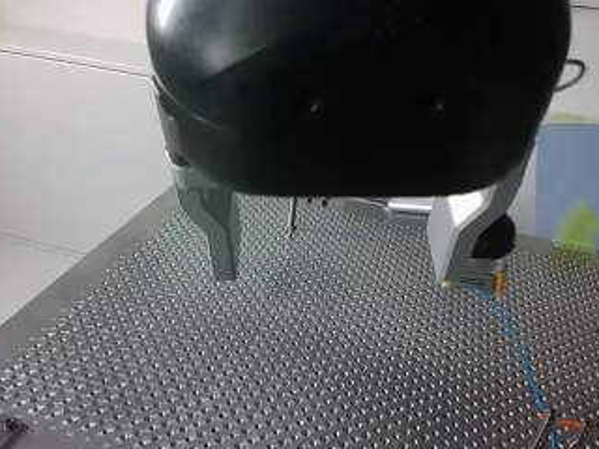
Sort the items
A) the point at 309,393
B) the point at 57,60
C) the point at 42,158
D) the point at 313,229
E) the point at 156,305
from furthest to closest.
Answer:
the point at 42,158, the point at 57,60, the point at 313,229, the point at 156,305, the point at 309,393

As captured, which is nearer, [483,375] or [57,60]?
[483,375]

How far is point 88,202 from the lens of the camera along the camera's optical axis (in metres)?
2.027

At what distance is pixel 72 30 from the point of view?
1.996 meters

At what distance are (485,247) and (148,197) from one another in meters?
1.527

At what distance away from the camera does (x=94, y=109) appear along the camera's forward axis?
6.008 ft

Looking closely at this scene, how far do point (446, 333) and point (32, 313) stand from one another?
53.5cm

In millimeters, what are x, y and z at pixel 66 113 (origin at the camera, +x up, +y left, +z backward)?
(364, 762, -1872)

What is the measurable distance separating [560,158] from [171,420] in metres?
0.955

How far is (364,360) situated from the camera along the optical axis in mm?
698

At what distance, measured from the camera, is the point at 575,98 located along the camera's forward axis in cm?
146.1

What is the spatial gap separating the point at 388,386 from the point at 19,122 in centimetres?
174.3

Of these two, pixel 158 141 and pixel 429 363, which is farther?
pixel 158 141

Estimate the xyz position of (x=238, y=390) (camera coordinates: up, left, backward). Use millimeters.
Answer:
(-186, 68, -632)

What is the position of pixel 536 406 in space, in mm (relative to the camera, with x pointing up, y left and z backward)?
(-211, -274, -657)

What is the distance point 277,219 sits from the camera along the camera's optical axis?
996 mm

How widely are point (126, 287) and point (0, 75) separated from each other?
1.437m

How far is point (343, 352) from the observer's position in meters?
0.706

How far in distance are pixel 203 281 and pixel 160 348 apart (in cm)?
15.0

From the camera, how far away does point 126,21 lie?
1.923 m

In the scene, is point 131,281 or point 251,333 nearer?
point 251,333

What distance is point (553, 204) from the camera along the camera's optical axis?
1196 mm

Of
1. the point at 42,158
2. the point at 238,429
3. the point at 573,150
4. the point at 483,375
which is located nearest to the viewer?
the point at 238,429
